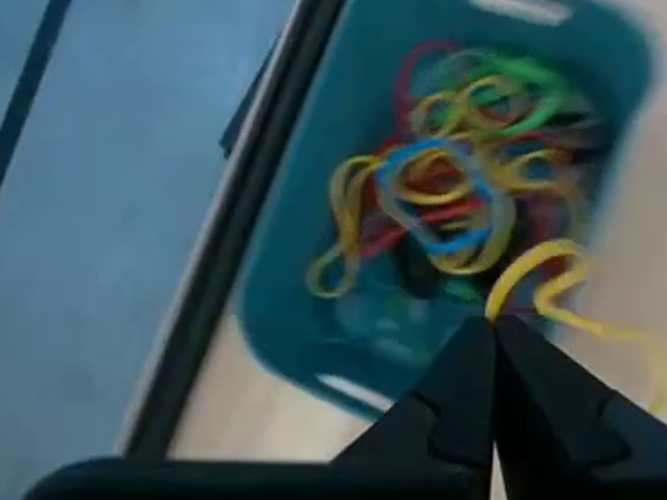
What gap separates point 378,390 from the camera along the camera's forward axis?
0.940ft

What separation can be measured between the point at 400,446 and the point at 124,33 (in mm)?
1684

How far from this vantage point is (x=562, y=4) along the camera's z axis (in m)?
0.24

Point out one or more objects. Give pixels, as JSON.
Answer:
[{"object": "yellow rubber band", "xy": [546, 302]}]

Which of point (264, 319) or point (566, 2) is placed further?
point (264, 319)

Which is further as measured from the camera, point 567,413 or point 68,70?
point 68,70

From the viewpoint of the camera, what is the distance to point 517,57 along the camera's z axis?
0.985 feet

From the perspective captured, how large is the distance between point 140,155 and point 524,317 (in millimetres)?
1347

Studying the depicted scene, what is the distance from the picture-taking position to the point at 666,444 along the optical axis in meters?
0.06

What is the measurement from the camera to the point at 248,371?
14.47 inches

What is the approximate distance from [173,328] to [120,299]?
115.0 centimetres

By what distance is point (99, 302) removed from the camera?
1.48 metres

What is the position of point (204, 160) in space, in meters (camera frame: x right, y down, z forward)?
(-0.291, -0.207, 1.416)

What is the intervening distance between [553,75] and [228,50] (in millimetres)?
1250

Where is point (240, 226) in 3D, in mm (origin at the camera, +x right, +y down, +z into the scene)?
(-54, -14, 369)

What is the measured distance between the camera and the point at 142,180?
1476mm

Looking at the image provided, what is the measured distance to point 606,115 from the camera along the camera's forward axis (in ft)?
0.94

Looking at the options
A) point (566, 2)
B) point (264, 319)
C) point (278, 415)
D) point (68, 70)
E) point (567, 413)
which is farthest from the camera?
point (68, 70)
